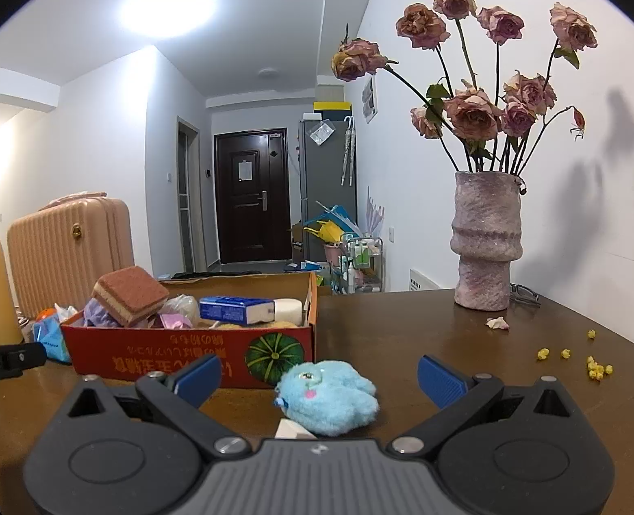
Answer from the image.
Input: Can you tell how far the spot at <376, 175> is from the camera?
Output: 84.4 in.
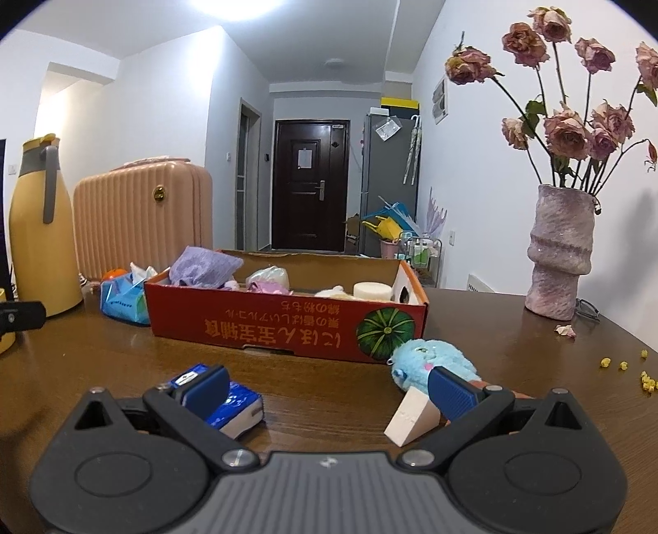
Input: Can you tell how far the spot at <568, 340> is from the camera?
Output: 14.6 in.
